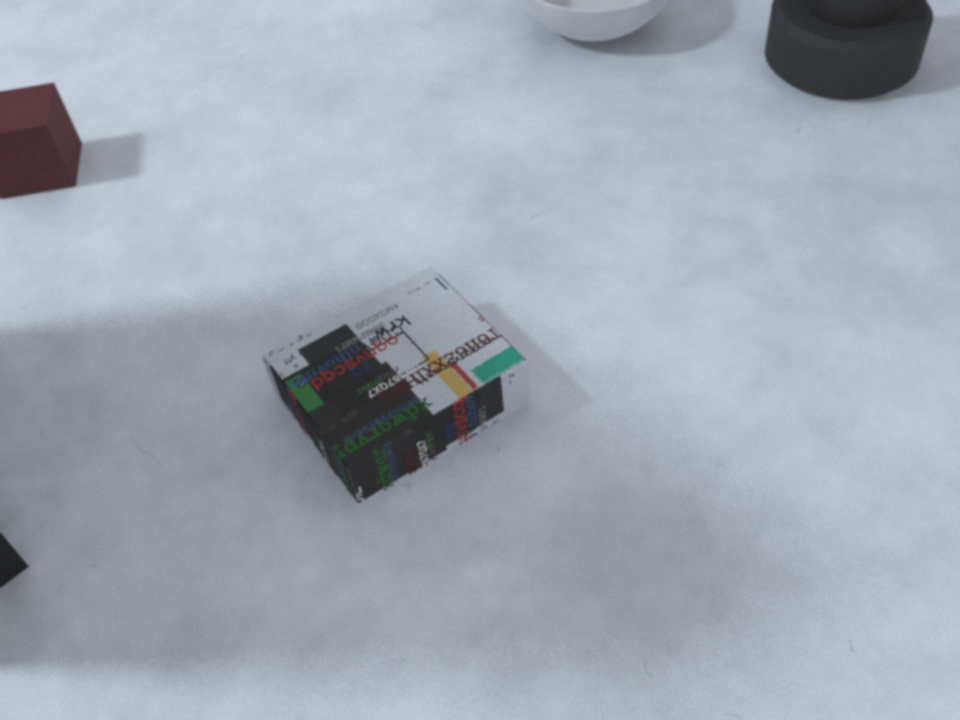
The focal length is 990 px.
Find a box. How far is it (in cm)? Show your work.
Location: (397, 382)
Edges: (305, 434), (487, 323)
Span in pixels = √((487 - 305)² + (434 - 323)²) = 213 px
Actual span ≈ 8.8 cm
Distance from the camera = focal length · actual span / span in pixels = 990 · 8.8 / 213 = 40.9 cm
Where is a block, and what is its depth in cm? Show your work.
Location: (36, 142)
Edges: (41, 84), (41, 192)
Span in pixels = 192 - 84 = 108 px
Actual span ≈ 5.8 cm
Distance from the camera = focal length · actual span / span in pixels = 990 · 5.8 / 108 = 53.2 cm
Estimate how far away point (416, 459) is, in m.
0.396
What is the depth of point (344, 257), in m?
0.490
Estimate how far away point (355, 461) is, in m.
0.374
